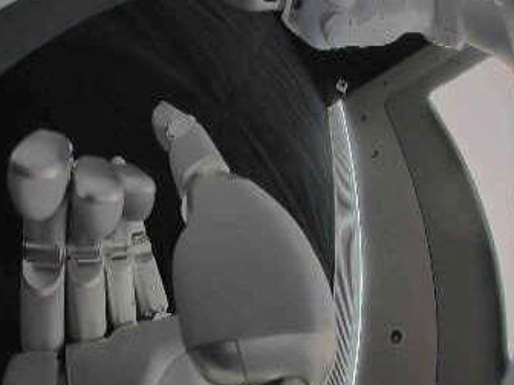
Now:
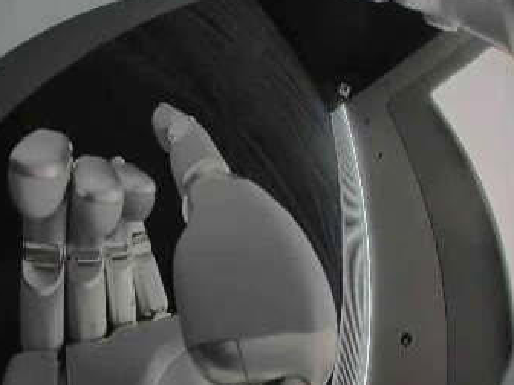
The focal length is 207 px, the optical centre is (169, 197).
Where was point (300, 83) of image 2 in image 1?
[298, 76]
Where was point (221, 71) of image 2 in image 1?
[218, 57]
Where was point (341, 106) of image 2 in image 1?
[338, 101]
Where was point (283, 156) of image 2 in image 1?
[278, 147]
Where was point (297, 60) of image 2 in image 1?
[296, 53]
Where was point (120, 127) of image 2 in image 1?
[112, 109]
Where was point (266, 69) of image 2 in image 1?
[264, 59]
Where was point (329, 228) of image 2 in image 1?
[324, 227]
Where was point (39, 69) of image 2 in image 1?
[24, 36]
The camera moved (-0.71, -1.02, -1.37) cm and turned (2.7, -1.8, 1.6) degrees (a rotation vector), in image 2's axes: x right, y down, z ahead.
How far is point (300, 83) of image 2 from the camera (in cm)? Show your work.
In image 1: (298, 76)
Lens distortion: too large to triangulate
Depth ≈ 185.5 cm
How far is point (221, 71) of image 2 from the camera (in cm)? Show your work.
In image 1: (218, 57)
Lens distortion: too large to triangulate
Depth ≈ 113.8 cm
